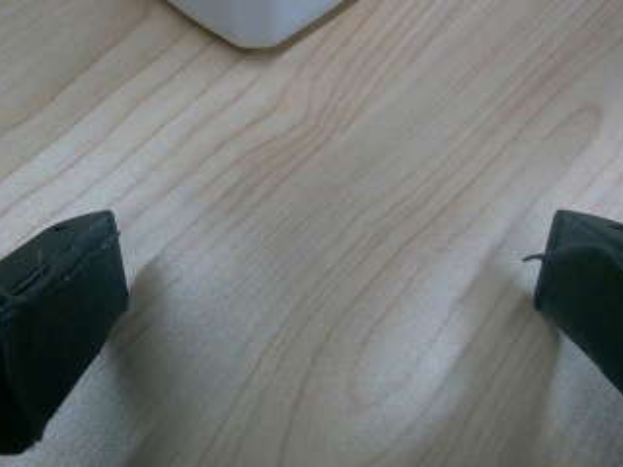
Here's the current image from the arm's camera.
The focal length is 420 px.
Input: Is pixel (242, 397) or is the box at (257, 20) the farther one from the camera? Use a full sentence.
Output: Comparing how far pixel (242, 397) and the box at (257, 20) are from the camera, the farther is the box at (257, 20).
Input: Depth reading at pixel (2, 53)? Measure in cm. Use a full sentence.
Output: The distance from the camera to pixel (2, 53) comes out to 13.2 cm.
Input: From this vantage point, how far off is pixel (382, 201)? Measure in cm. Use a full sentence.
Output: Pixel (382, 201) appears at a camera distance of 11.4 cm.
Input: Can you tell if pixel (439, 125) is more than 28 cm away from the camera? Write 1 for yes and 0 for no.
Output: 0
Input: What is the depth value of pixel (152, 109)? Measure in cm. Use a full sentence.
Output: Relative to the camera, pixel (152, 109) sits at a depth of 12.5 cm.
